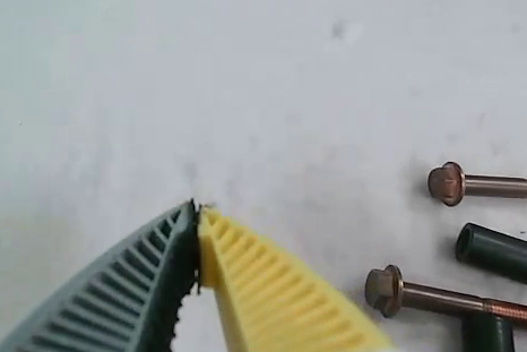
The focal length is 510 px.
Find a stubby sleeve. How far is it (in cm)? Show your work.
Pixel: (504, 254)
Opposite edges: (498, 274), (511, 235)
Size in the image = √((511 − 498)² + (274 − 235)²) = 41 px
True size ≈ 1.8 cm
Depth = focal length × true size / size in the image = 510 × 1.8 / 41 = 22.4 cm
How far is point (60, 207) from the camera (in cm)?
23.4
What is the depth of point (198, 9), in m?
0.324
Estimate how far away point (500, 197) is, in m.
0.246
